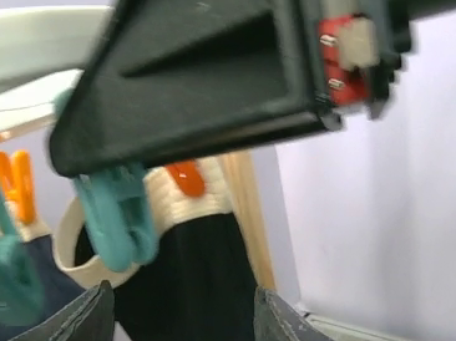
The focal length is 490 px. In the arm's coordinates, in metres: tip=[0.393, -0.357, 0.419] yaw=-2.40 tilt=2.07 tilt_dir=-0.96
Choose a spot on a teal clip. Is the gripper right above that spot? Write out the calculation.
Teal clip: at (114, 217)
Where the gripper would land: (183, 297)
Offset right in the image ~ -0.014 m
Offset up in the image ~ 0.004 m
Image right, in the arm's axes = (cos(yaw), sin(yaw)) = (cos(-2.40), sin(-2.40)) = (-0.737, -0.675)
Image up, in the arm's axes = (-sin(yaw), cos(yaw)) = (0.675, -0.737)
Move = offset right * image right + offset up * image up = -0.014 * (-0.737, -0.675) + 0.004 * (0.675, -0.737) = (0.013, 0.007) m
New position = tip + move = (0.393, -0.357) + (0.013, 0.007) = (0.406, -0.350) m
Length of the move = sqrt(0.013**2 + 0.007**2) = 0.015 m
Lined up (within 0.02 m)? 0.015 < 0.02, so yes
